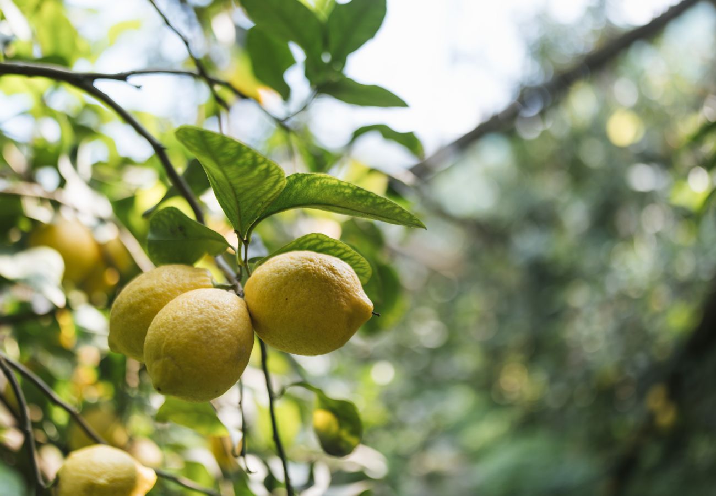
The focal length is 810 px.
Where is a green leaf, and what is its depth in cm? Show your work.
Position in the image: (338, 200)
Endpoints: (282, 190), (424, 225)
Size in the image = √((424 - 282)² + (225 - 190)²) = 146 px
Physical size ≈ 9.2 cm
Depth = focal length · physical size / size in the image = 810 · 9.2 / 146 = 51.0 cm
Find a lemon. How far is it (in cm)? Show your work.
Position in the image: (305, 302)
Endpoints: (244, 293), (372, 310)
Size in the image = √((372 - 244)² + (310 - 293)²) = 129 px
Physical size ≈ 8.1 cm
Depth = focal length · physical size / size in the image = 810 · 8.1 / 129 = 50.9 cm
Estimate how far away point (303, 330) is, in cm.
50.5
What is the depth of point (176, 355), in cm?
48.6
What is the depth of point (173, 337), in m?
0.49
